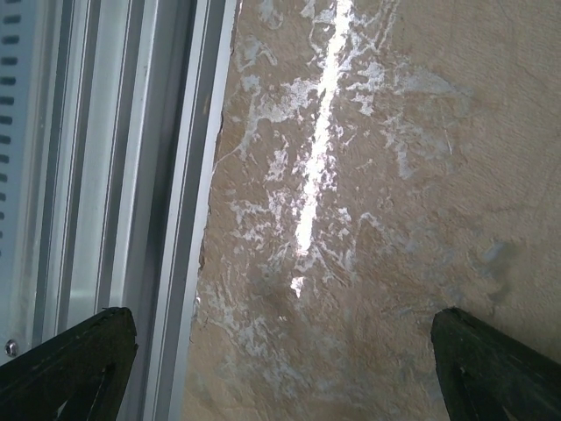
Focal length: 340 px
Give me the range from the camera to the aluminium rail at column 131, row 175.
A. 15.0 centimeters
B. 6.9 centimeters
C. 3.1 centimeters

A

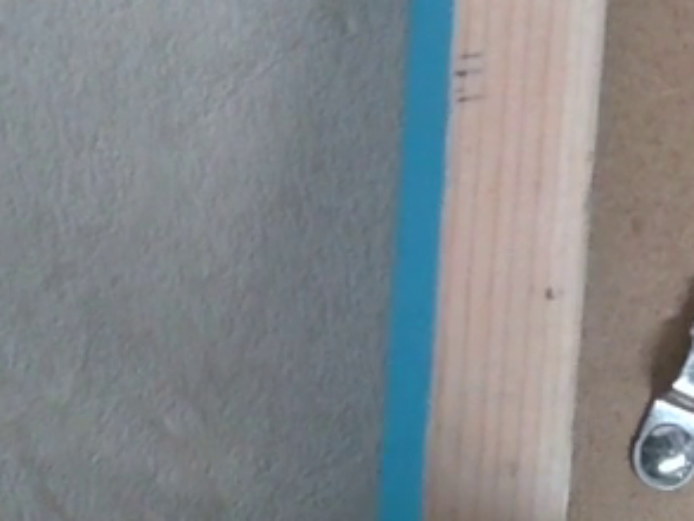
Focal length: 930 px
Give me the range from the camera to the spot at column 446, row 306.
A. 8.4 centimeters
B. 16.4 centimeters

A

